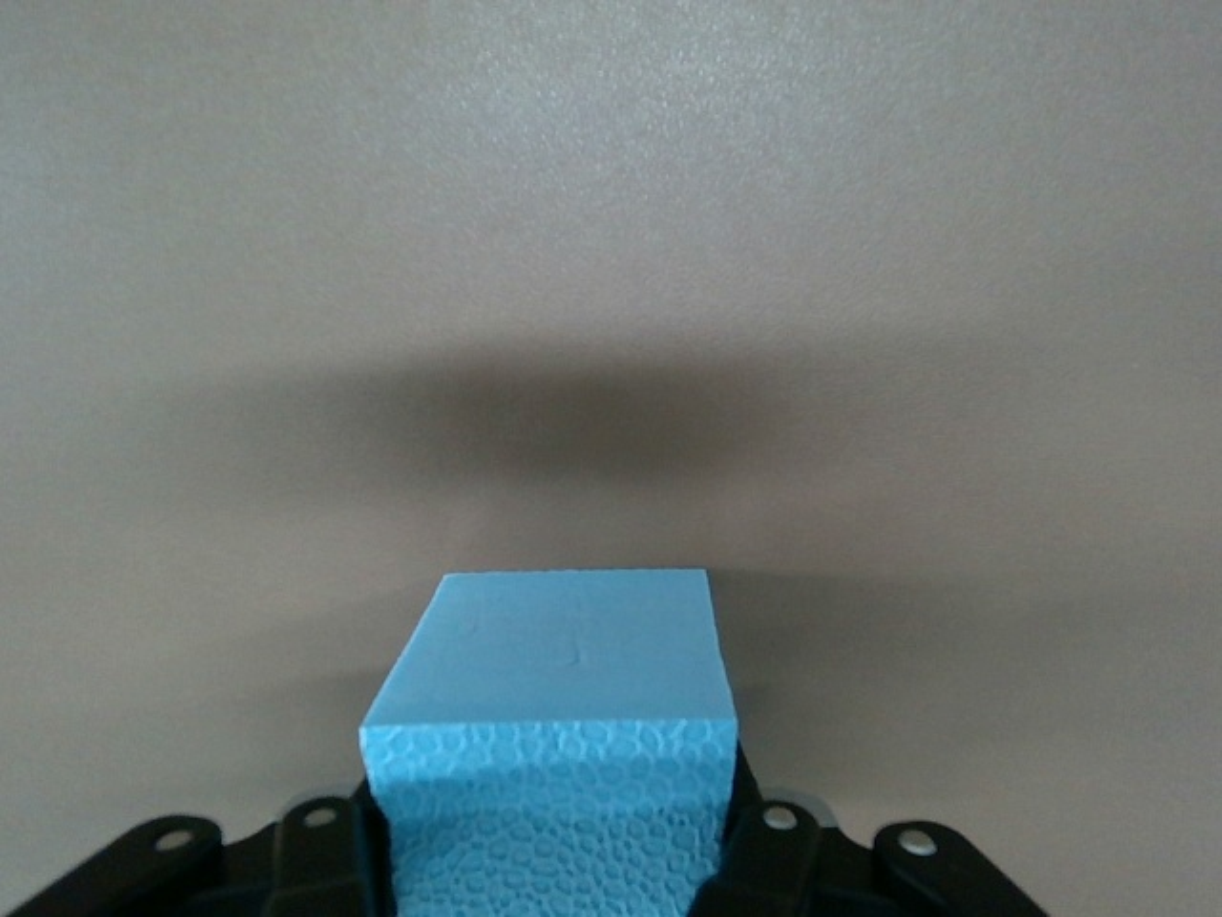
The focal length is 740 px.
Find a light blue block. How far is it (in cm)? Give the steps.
Pixel: (548, 730)
Edge pixels: (361, 743), (736, 743)
Size in pixels = 736 - 361 = 375 px
Real size ≈ 5.7 cm
Distance = focal length * real size / size in pixels = 740 * 5.7 / 375 = 11.2 cm
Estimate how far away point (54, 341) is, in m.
0.15
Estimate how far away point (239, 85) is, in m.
0.14
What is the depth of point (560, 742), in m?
0.11
